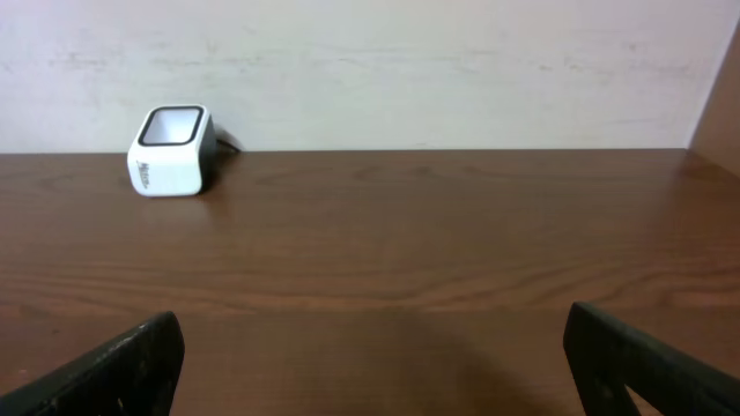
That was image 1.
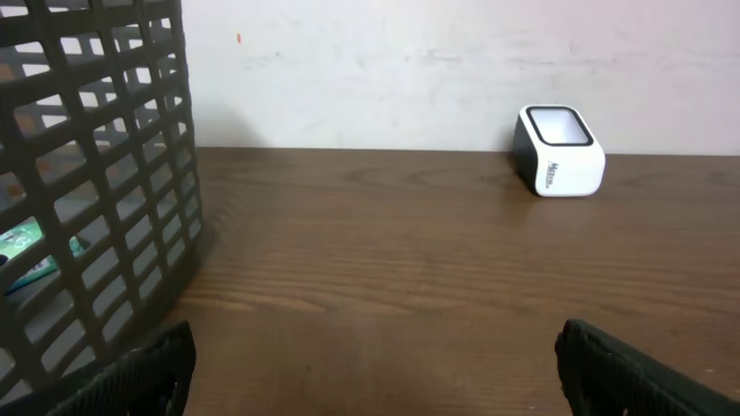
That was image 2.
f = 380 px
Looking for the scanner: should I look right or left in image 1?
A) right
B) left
B)
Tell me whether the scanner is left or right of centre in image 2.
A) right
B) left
A)
